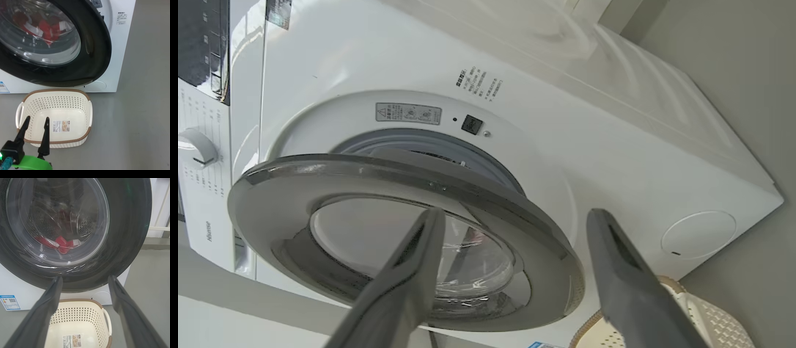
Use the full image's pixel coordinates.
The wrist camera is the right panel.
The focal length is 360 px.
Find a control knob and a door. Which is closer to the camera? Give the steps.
Control knob: at (193, 145), depth ≈ 46.1 cm
Door: at (549, 240), depth ≈ 40.6 cm
Compare the depths: 40.6 < 46.1
Closer to the camera: door
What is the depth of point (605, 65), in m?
0.565
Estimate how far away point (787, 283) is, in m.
0.495
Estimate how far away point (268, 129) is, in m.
0.462
